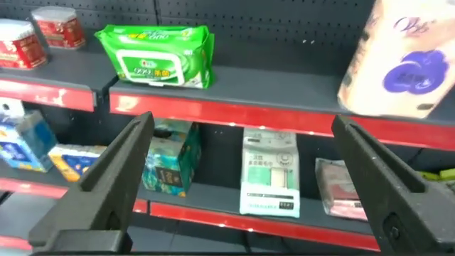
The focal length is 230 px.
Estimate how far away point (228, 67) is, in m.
0.533
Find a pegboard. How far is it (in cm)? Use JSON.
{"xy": [324, 22], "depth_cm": 59.9}
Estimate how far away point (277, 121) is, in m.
0.419
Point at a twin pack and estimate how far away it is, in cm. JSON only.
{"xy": [269, 189], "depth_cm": 69.1}
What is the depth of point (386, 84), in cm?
35.7
